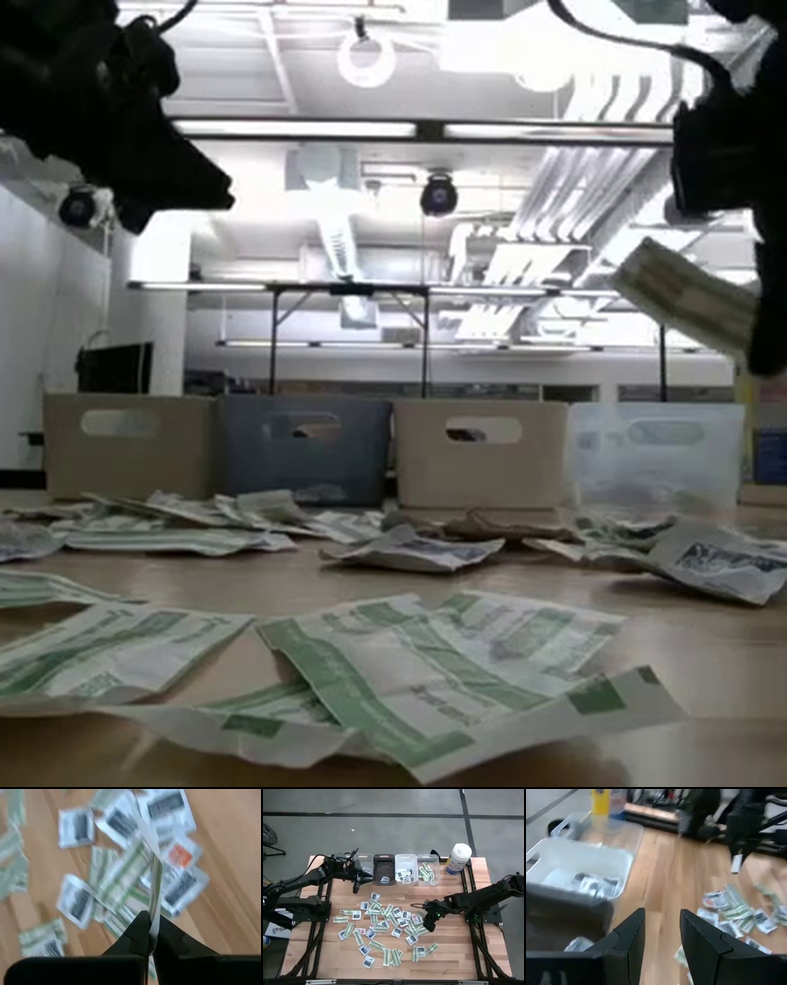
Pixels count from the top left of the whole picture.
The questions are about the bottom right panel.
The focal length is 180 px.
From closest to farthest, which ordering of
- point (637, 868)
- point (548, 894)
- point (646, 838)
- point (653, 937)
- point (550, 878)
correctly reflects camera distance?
point (548, 894) → point (653, 937) → point (550, 878) → point (637, 868) → point (646, 838)

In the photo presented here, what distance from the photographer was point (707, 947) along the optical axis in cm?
7.1

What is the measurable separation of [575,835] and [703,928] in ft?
1.625

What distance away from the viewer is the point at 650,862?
503 mm

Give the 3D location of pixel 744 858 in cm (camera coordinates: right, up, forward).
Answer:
(19.0, 6.1, 38.6)

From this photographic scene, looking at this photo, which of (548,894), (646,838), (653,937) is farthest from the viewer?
(646,838)

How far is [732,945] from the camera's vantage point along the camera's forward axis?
0.064m

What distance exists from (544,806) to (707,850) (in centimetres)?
255.2

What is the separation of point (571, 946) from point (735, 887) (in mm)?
430

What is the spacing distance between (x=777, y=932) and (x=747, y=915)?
74mm

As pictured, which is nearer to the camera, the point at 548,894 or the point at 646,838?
the point at 548,894

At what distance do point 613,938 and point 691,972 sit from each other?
0.150 ft

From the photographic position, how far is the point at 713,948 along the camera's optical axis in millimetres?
66

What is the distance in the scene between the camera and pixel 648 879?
45.4cm

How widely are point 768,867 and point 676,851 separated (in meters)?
0.324

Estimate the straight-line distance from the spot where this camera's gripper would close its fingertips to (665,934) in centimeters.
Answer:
25.1

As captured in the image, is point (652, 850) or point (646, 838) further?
point (646, 838)

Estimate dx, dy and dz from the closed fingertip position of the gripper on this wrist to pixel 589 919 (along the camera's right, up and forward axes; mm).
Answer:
(-126, -38, 199)

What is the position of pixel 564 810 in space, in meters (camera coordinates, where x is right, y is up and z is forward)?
(-1.240, 1.027, 2.308)

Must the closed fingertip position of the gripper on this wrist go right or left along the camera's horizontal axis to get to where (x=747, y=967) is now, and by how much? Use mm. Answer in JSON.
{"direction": "right", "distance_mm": 19}

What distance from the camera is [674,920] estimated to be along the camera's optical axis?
376 millimetres

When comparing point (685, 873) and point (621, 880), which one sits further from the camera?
point (685, 873)

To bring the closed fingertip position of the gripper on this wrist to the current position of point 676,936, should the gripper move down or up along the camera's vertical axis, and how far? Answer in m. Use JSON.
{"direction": "down", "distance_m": 0.078}

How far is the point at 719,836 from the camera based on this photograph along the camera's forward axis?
2.151ft

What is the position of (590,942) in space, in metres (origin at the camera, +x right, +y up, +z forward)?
(-0.114, -0.097, 0.301)

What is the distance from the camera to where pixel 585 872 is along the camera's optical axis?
0.407 m

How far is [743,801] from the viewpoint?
35.7cm
